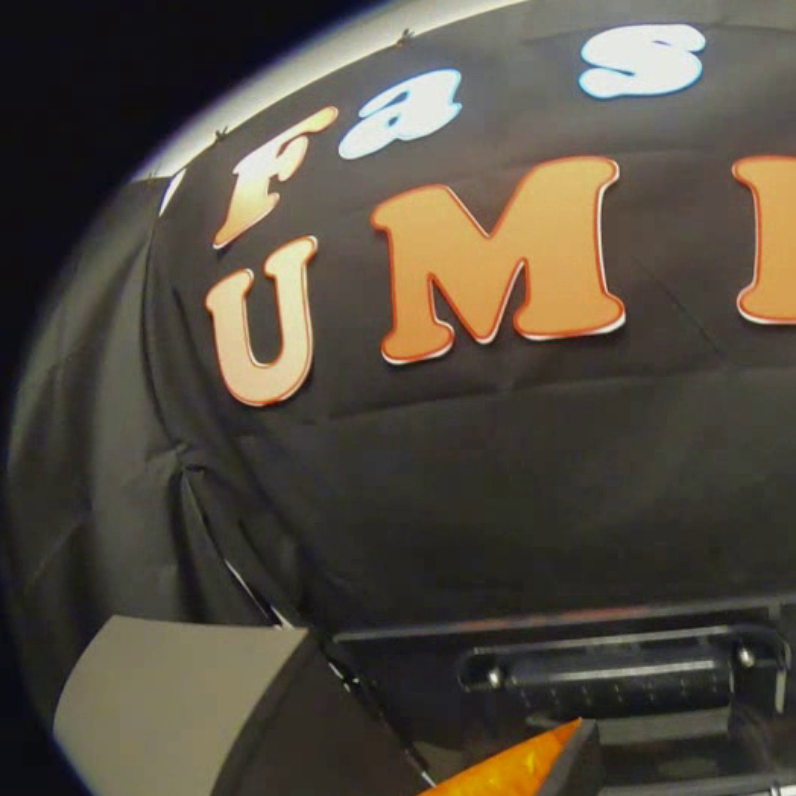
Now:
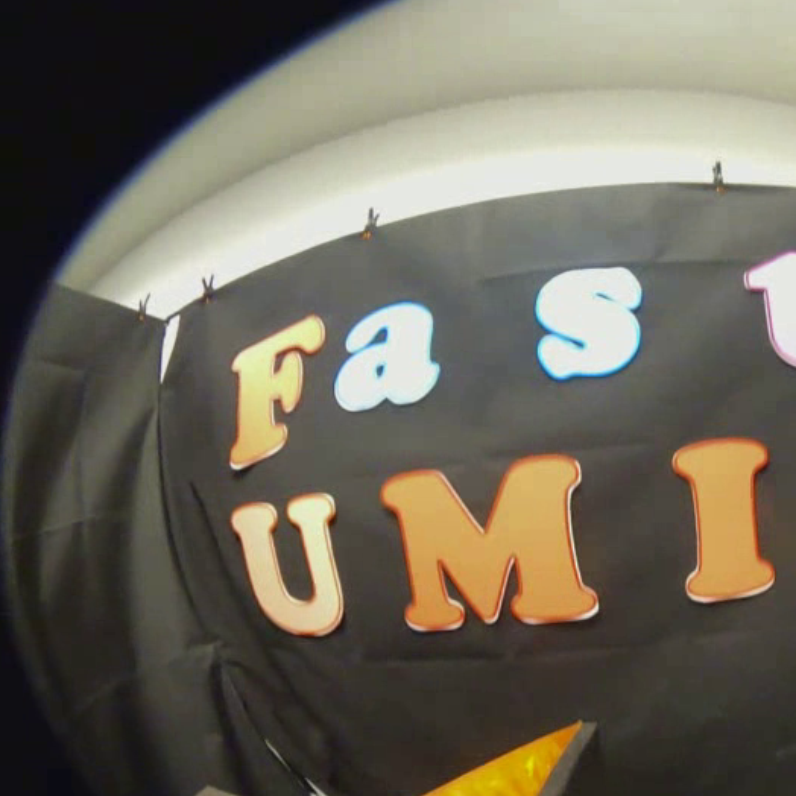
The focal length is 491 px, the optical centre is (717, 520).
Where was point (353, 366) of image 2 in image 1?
[363, 126]
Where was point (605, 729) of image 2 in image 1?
[619, 491]
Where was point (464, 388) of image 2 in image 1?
[487, 115]
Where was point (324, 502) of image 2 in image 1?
[306, 243]
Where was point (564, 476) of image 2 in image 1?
[597, 174]
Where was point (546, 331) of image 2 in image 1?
[591, 66]
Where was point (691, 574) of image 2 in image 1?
[746, 289]
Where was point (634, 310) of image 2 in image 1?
[695, 52]
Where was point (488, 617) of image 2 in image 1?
[483, 336]
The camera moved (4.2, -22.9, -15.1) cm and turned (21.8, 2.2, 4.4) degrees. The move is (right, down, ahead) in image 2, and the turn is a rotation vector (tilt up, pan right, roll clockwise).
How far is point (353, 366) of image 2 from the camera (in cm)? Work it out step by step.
Match in image 1: (363, 126)
Lens distortion: too large to triangulate
Depth by eye ≈ 71.4 cm
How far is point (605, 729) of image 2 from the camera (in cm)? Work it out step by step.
Match in image 1: (619, 491)
Lens distortion: too large to triangulate
Depth by eye ≈ 86.2 cm
